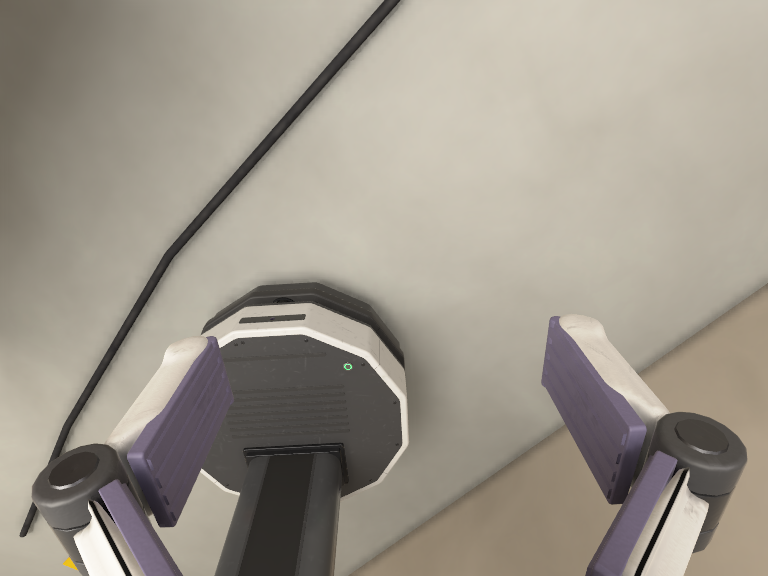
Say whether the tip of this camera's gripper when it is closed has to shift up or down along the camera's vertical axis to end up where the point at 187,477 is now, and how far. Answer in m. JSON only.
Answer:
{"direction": "down", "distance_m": 0.025}

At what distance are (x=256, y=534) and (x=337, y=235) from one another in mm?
660

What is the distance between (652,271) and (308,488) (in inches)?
38.99

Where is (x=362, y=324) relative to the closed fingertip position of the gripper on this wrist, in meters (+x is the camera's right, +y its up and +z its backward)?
(-0.050, -0.063, -0.882)

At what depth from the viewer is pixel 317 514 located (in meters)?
0.899

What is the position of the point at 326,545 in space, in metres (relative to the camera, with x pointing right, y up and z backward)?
(-0.111, -0.496, -0.853)

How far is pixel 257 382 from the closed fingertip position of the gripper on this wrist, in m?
0.892

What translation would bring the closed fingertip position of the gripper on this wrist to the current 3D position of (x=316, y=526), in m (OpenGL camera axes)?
(-0.134, -0.451, -0.741)

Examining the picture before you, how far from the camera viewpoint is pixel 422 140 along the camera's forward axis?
3.205 feet

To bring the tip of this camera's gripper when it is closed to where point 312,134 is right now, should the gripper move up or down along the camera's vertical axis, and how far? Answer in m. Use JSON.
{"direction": "up", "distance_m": 0.357}

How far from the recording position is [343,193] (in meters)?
1.030

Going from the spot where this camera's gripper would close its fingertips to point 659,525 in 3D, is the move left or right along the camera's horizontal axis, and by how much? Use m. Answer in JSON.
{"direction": "right", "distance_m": 0.044}

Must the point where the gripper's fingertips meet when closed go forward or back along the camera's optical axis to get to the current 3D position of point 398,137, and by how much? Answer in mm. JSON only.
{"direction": "forward", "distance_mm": 839}

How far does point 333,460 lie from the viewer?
102.8 cm

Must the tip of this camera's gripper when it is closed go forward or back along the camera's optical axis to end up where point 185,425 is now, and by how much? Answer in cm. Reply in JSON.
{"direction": "back", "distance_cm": 2.7}

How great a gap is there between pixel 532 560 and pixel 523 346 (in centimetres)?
57.2

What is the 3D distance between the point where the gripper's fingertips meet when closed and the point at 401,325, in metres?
1.070

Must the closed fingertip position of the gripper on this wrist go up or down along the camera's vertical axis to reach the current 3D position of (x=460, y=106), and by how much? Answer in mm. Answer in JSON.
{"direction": "up", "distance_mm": 409}

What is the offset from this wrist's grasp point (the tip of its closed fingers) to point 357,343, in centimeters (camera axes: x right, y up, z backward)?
(-5.7, -9.7, -80.7)

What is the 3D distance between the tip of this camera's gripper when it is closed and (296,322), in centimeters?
80.7
